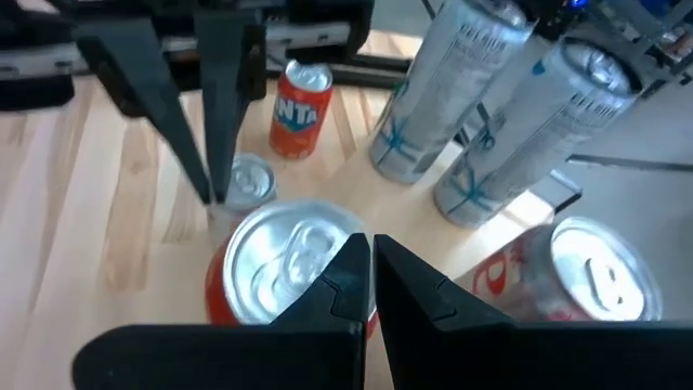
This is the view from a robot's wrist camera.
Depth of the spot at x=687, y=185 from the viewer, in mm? 2256 millimeters.
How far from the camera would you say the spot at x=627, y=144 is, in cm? 235.5 centimeters.
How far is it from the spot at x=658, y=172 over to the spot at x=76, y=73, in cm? 301.6 centimeters.
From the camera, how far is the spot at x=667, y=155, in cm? 240.9 centimeters.
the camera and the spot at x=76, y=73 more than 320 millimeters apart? No.
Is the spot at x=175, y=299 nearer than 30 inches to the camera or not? Yes.
